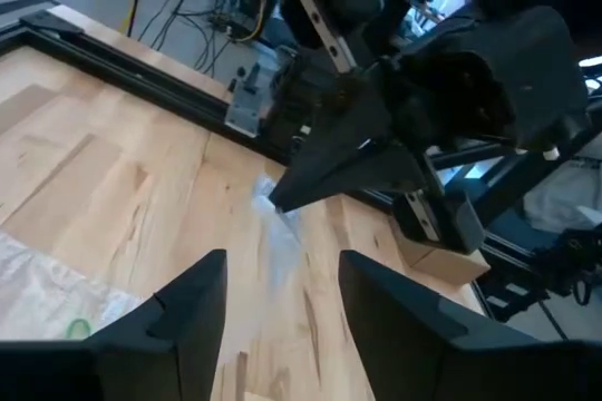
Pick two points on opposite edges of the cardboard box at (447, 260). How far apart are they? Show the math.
True size ≈ 12.5 cm
Edge pixels: (397, 242), (481, 273)
Apparent size = sqrt((481 - 397)^2 + (273 - 242)^2) = 90 px
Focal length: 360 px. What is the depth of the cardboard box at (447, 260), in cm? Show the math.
Distance = focal length * true size / apparent size = 360 * 12.5 / 90 = 50.0 cm
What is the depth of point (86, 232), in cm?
31.4
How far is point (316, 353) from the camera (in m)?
0.332
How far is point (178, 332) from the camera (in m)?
0.060
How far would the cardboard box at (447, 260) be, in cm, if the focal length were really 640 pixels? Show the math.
Distance = focal length * true size / apparent size = 640 * 12.5 / 90 = 88.9 cm
